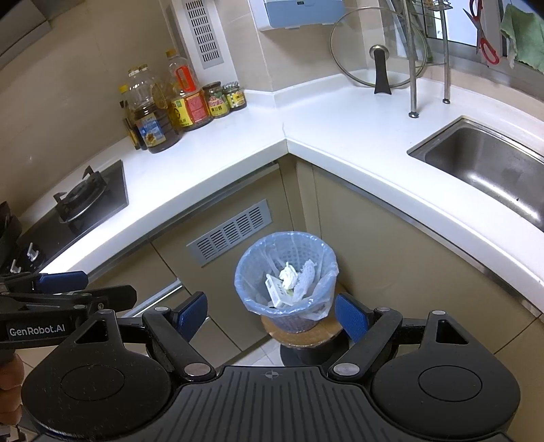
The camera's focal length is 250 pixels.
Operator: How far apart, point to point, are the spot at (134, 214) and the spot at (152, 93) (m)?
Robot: Around 0.408 m.
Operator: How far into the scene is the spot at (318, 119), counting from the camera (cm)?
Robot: Around 59.3 cm.
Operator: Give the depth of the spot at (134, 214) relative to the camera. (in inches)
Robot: Around 18.6 in.
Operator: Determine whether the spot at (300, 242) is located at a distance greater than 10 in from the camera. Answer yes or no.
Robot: Yes.
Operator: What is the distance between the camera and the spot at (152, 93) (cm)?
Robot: Around 61.1 cm.
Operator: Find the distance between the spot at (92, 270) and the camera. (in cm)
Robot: Around 45.2 cm.
